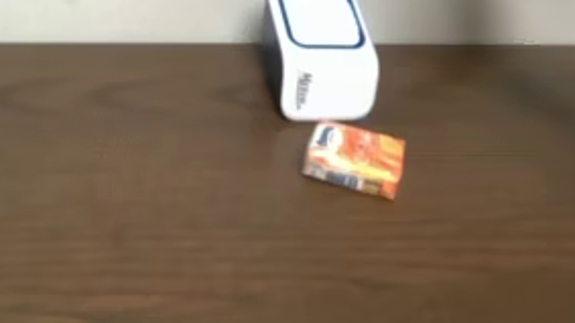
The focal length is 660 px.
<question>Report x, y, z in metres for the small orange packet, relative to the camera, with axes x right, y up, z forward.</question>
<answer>(0.057, -0.012, 0.533)</answer>
